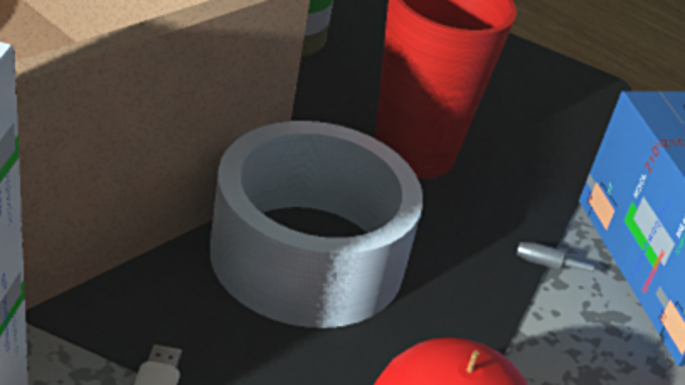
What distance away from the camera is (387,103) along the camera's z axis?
607 mm

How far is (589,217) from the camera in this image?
62.3 centimetres

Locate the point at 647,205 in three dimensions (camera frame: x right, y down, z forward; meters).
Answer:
(0.157, 0.006, 0.566)

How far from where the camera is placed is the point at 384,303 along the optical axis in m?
0.541

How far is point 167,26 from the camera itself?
48.0 centimetres

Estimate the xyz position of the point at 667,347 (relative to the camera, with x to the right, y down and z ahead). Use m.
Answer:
(0.165, 0.078, 0.552)

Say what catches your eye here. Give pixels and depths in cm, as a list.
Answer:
- cup [438,61]: 57.0 cm
- plug [155,384]: 47.5 cm

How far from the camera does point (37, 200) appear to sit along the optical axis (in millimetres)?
476

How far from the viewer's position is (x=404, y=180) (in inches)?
21.46

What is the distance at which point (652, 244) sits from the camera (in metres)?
0.563

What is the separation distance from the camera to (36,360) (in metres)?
0.491
